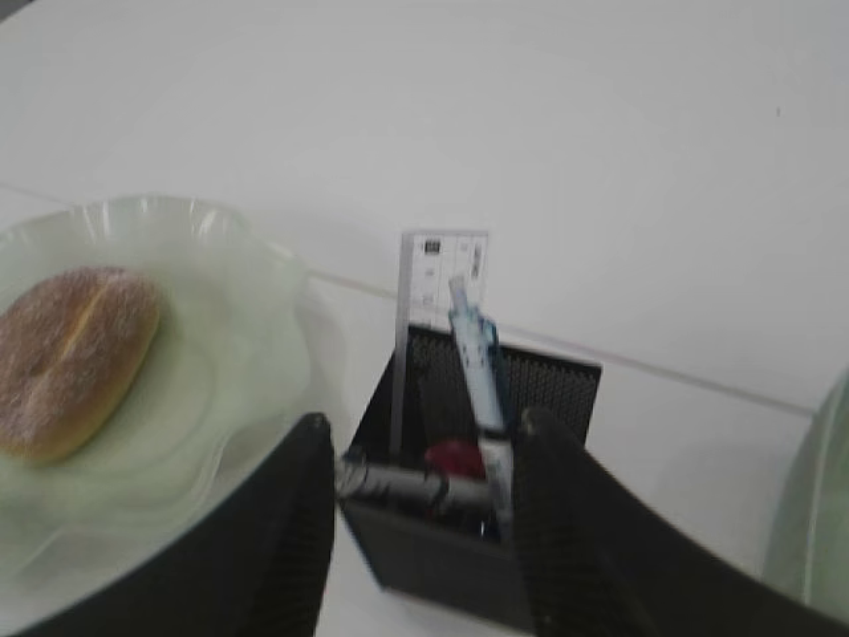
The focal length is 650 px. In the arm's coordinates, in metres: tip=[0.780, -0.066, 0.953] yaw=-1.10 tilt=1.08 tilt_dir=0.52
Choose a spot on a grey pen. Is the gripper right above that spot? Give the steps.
Grey pen: pixel (413, 487)
Where the gripper would land: (452, 631)
Offset right in the image: about -0.008 m
Offset up in the image: about 0.024 m
Image right, in the arm's axes = (cos(yaw), sin(yaw)) = (cos(-1.10), sin(-1.10)) = (0.454, -0.891)
Image up, in the arm's axes = (-sin(yaw), cos(yaw)) = (0.891, 0.454)
Move = offset right * image right + offset up * image up = -0.008 * (0.454, -0.891) + 0.024 * (0.891, 0.454) = (0.018, 0.018) m
New position = tip + move = (0.780, -0.066) + (0.018, 0.018) = (0.798, -0.048) m
Distance to move = sqrt(0.018^2 + 0.018^2) = 0.025 m
Lined up (within 0.02 m)? 0.025 >= 0.02, so no
